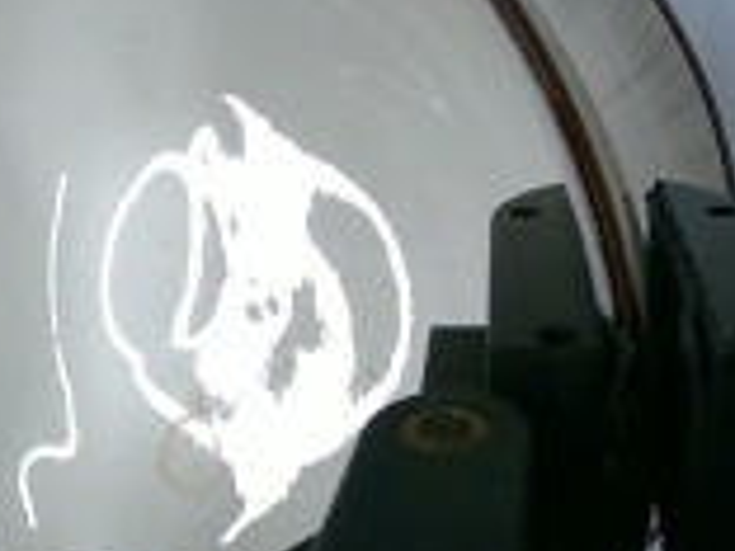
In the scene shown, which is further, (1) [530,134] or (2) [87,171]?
(2) [87,171]

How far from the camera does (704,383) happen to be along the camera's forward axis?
0.265 ft

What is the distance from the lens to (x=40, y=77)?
16.2cm

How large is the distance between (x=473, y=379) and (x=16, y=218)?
0.11 metres

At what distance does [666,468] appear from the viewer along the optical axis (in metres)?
0.09

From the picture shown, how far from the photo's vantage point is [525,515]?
6.6cm

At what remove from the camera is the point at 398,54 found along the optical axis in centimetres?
13.3

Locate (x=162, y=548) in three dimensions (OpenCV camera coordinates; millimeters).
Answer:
(-33, 45, 175)

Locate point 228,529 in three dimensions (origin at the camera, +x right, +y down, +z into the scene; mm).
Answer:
(-22, 41, 169)

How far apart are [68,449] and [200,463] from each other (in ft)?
0.08

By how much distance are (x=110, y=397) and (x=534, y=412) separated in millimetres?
107

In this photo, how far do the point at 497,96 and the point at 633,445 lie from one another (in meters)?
0.05

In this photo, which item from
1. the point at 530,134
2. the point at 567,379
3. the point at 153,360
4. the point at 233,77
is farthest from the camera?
the point at 153,360

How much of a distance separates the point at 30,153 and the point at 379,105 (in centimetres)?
6.0

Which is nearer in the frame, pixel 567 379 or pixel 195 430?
pixel 567 379

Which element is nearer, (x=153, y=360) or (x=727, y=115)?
(x=153, y=360)

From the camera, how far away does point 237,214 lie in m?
0.16

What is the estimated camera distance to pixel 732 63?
20.0cm

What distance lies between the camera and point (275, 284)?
0.16 m

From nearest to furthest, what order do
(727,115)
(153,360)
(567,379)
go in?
(567,379)
(153,360)
(727,115)

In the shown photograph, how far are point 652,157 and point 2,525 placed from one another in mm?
139

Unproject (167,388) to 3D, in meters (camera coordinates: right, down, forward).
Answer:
(-0.031, 0.018, 0.170)

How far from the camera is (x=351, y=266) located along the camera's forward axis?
150 millimetres
